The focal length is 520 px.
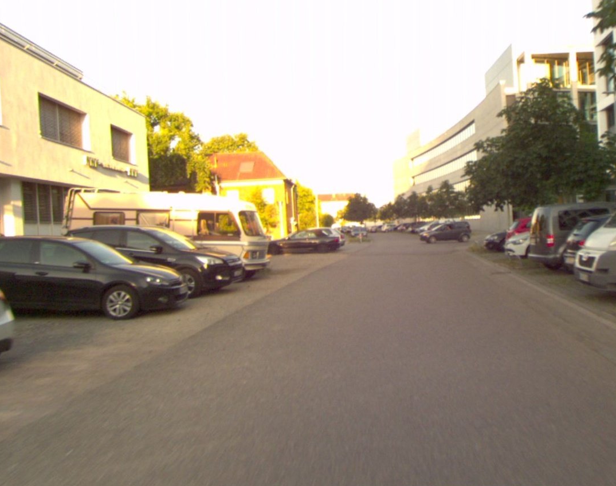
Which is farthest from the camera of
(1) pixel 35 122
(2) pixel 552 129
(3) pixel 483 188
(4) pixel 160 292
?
(3) pixel 483 188

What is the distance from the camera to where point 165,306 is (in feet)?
32.5

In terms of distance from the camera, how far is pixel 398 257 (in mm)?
24974

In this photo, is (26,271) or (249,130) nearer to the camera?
(26,271)

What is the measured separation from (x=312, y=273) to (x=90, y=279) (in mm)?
9403

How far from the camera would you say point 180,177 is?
41.7m

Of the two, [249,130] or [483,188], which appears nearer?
[483,188]

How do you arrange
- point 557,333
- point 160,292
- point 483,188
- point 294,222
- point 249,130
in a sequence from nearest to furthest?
point 557,333 → point 160,292 → point 483,188 → point 294,222 → point 249,130

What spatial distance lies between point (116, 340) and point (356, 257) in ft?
59.6

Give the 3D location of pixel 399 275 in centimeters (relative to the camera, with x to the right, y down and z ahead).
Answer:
(301, 102, 1636)

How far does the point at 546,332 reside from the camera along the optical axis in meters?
7.39

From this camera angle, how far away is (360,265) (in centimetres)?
2037

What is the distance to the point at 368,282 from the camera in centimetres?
1484

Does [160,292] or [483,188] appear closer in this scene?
[160,292]

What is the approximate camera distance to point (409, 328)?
8.21m

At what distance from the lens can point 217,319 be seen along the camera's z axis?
33.2 feet

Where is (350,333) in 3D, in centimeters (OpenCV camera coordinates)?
(71, 137, 793)

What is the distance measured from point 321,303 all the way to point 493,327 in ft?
13.5

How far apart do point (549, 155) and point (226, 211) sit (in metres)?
10.2

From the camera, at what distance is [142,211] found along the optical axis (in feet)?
50.9

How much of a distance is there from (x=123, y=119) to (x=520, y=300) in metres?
24.5

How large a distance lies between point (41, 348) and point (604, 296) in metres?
8.73

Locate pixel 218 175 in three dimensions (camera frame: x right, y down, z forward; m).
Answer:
(-7.60, -6.04, 47.51)
